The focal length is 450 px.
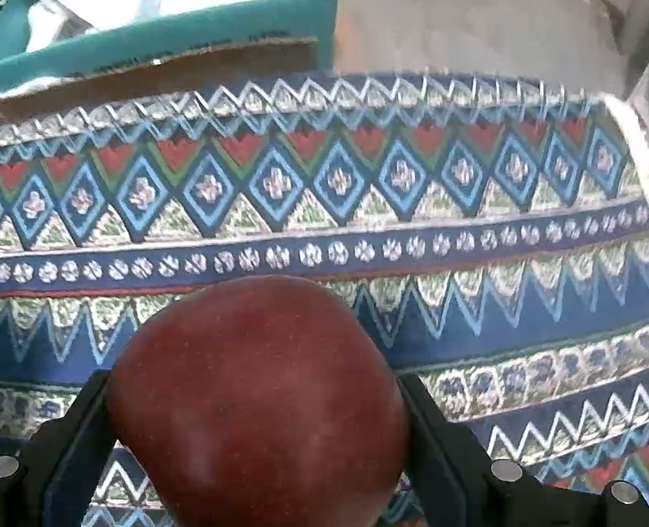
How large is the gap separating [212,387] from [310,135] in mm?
184

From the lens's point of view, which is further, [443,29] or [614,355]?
[443,29]

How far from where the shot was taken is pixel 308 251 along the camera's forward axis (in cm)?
22.8

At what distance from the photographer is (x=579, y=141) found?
0.25 m

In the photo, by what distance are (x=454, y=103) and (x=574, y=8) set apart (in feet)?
4.17

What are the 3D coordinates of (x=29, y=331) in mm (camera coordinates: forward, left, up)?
(197, 154, -37)

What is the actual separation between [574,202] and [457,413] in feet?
0.48

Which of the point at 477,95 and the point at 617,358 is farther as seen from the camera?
the point at 477,95

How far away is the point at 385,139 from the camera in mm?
247

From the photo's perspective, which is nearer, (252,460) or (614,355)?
(252,460)

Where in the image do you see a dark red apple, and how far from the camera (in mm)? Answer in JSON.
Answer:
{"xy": [260, 426], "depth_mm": 82}

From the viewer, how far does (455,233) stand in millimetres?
237

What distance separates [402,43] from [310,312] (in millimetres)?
930

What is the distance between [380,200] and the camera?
240mm

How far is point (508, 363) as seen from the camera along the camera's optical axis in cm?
21.0

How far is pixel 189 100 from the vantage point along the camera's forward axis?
23.6 centimetres

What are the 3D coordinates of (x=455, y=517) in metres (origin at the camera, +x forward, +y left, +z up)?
(0.073, -0.027, -0.048)

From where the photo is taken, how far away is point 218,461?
8.0 centimetres
